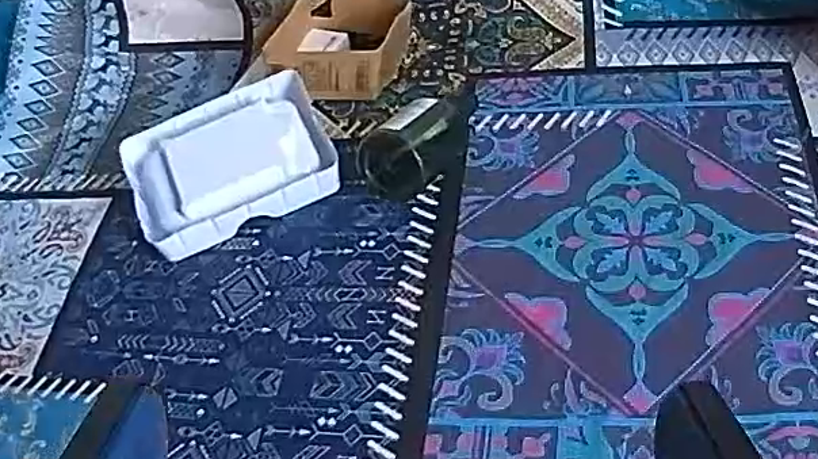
Would recording the width of the white foam tray located at (243, 155) in place of the width of the patterned cloth located at (642, 240) underestimate or overestimate the true width of the patterned cloth located at (642, 240)?
(A) underestimate
(B) overestimate
(A)
Which would less easily pass through a narrow gap, the patterned cloth located at (642, 240) or the white foam tray located at (243, 155)?
(A) the white foam tray
(B) the patterned cloth
(B)
